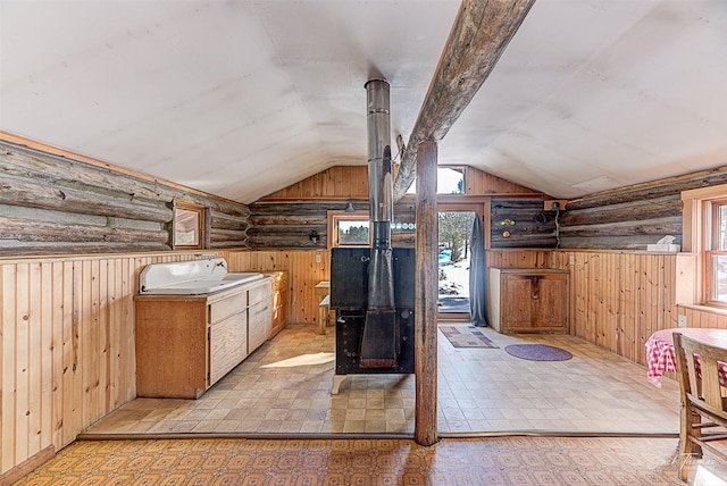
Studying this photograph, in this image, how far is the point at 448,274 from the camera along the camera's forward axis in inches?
385

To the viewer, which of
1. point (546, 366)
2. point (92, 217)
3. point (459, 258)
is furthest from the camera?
point (459, 258)

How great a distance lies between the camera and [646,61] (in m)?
2.16

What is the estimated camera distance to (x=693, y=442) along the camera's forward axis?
6.67ft

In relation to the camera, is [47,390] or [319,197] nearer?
[47,390]

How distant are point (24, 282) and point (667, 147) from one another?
207 inches

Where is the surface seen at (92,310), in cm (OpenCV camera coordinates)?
(-212, 53, 254)

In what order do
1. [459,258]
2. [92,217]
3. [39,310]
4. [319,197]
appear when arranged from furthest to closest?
[459,258] > [319,197] > [92,217] > [39,310]

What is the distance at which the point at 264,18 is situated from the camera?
1.92m

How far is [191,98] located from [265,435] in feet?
8.38

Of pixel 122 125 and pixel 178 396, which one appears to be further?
pixel 178 396

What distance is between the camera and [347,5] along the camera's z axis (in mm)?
1847

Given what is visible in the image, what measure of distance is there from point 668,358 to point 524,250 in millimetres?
3619

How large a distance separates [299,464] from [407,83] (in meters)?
3.03

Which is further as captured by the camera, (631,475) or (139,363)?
(139,363)

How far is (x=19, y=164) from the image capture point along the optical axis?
2.06 metres

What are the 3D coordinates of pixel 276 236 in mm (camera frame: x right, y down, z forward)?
(-1578, -113, 5875)

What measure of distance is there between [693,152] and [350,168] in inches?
171

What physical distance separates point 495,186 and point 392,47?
4.06 metres

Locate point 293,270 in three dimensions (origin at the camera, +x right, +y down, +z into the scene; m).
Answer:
(-1.26, 0.50, 5.82)

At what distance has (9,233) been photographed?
2031 millimetres

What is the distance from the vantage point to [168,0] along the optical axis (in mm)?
1599

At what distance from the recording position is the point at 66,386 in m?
2.32
